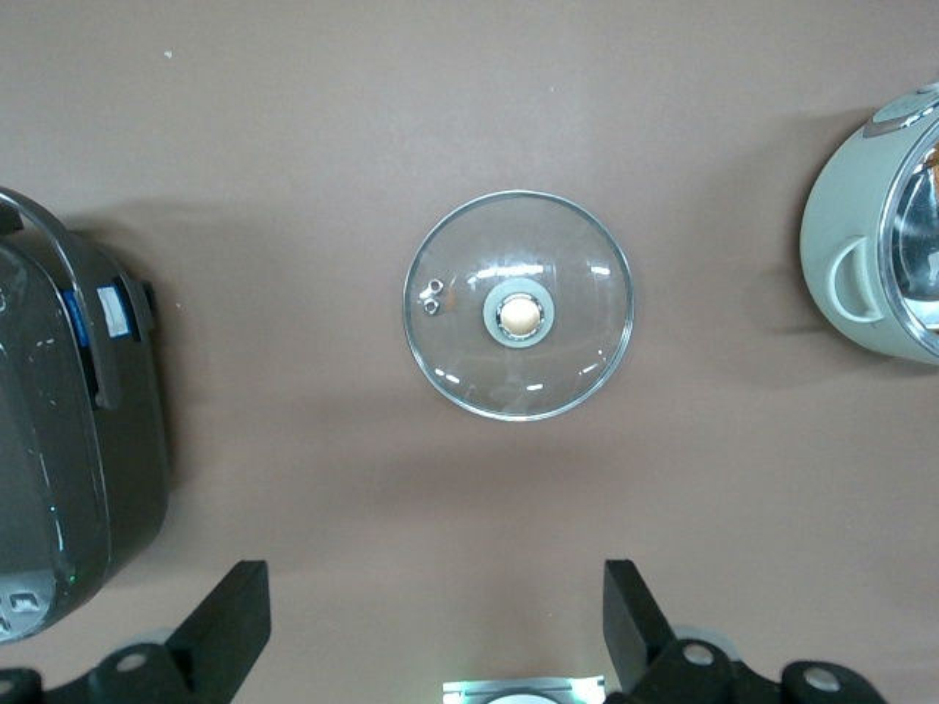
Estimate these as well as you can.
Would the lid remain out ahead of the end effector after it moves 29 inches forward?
no
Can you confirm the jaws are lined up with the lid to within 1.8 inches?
no
